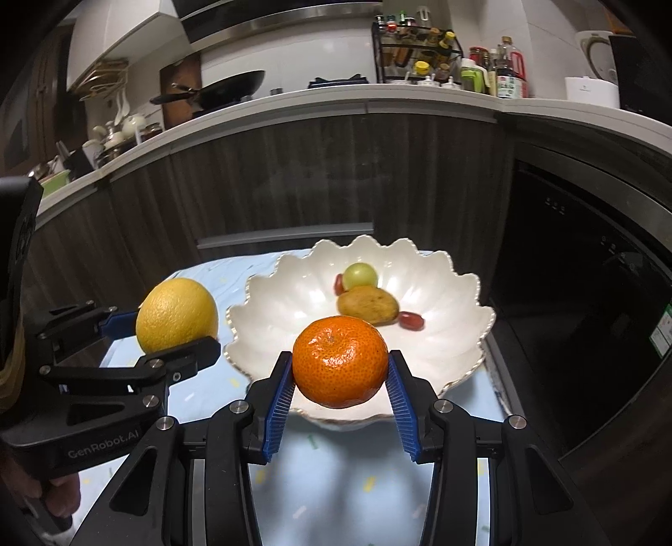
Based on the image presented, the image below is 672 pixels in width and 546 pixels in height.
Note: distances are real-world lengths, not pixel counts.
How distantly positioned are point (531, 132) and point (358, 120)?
0.45 m

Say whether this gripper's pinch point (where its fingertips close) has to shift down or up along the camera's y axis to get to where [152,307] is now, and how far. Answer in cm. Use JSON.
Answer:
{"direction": "up", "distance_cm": 2.6}

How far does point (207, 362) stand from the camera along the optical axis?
131 millimetres

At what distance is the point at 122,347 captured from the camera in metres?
0.31

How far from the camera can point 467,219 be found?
0.69 metres

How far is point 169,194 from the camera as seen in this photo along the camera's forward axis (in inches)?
26.50

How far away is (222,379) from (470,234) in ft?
2.48

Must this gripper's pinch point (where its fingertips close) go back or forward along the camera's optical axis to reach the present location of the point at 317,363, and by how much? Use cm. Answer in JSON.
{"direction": "back", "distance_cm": 2.7}

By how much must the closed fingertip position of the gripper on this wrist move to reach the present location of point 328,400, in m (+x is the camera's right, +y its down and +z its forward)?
(-0.006, 0.010, -0.028)

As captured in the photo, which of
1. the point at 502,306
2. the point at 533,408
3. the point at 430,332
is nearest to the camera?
the point at 430,332

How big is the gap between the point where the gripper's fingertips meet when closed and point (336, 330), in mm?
27

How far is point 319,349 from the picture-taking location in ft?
0.34

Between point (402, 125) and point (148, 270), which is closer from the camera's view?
point (402, 125)

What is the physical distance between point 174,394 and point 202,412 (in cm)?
5.4

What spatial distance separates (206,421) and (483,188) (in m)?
0.80

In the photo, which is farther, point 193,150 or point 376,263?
point 193,150

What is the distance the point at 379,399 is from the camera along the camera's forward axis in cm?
23.3

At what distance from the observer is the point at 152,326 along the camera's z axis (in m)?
0.12

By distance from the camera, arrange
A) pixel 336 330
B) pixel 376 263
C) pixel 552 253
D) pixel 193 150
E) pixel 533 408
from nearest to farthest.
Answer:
pixel 336 330 < pixel 376 263 < pixel 552 253 < pixel 533 408 < pixel 193 150

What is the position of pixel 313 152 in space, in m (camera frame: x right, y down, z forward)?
(-0.068, -0.360, 0.609)

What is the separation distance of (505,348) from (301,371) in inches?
32.29

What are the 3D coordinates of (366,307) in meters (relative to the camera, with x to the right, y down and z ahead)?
(0.031, 0.021, 0.305)

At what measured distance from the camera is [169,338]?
0.12m

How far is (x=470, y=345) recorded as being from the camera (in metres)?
0.23

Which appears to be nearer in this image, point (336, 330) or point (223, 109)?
point (336, 330)

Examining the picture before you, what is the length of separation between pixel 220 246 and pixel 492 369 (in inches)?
40.34

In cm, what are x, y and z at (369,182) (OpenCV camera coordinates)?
(8.0, -28.7, 65.3)
